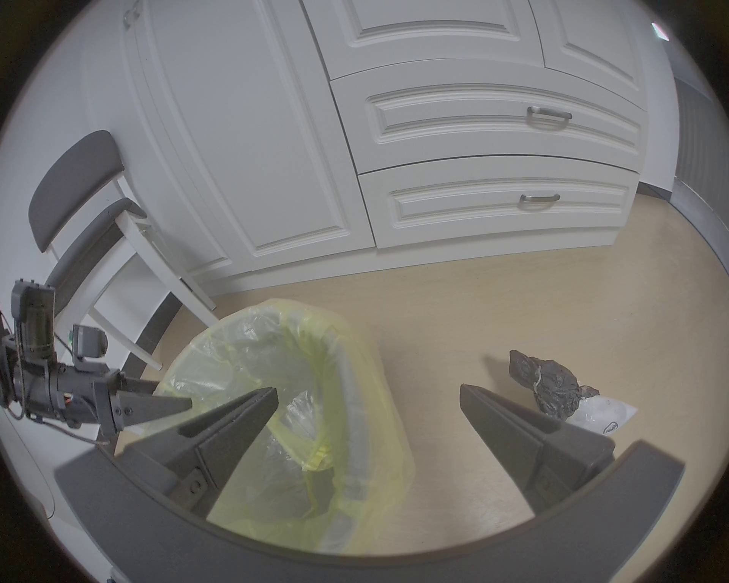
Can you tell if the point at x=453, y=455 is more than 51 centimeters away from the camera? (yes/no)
No.
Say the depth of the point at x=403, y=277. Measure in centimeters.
50.8 centimeters.
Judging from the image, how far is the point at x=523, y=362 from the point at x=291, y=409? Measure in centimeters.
30.2 centimeters.
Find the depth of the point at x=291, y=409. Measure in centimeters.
19.4 centimeters.
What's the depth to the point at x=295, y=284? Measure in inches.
23.9 inches.
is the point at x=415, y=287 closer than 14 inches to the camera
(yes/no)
No.
